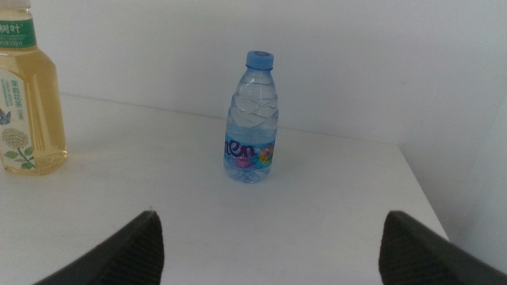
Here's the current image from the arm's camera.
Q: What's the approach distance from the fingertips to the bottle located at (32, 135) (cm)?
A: 28.1 cm
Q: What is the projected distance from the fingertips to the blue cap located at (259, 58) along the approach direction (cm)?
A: 30.6 cm
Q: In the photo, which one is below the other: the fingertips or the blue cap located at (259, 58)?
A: the fingertips
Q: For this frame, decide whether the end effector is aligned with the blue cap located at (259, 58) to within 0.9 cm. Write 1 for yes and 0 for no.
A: 0
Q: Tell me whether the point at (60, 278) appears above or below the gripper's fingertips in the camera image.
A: below
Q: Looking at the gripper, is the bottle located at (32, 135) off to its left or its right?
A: left
